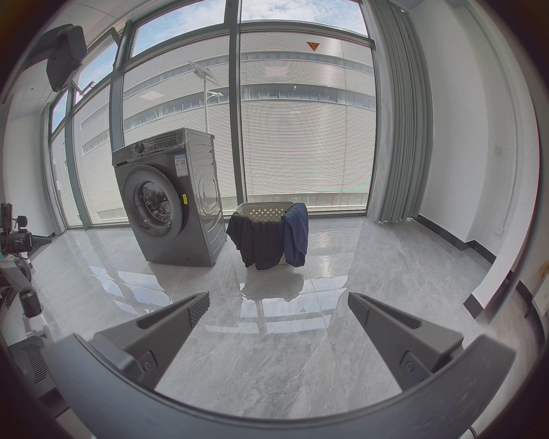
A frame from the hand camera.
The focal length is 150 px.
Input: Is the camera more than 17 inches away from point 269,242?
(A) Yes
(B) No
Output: (A) Yes
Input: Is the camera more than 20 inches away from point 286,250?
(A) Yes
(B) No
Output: (A) Yes
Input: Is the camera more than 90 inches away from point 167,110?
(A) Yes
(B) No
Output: (B) No
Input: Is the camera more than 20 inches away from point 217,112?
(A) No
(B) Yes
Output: (B) Yes
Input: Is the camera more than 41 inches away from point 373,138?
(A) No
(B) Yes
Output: (B) Yes
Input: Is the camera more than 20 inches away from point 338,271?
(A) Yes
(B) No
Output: (A) Yes
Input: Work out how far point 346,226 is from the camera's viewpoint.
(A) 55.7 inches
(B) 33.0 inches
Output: (A) 55.7 inches
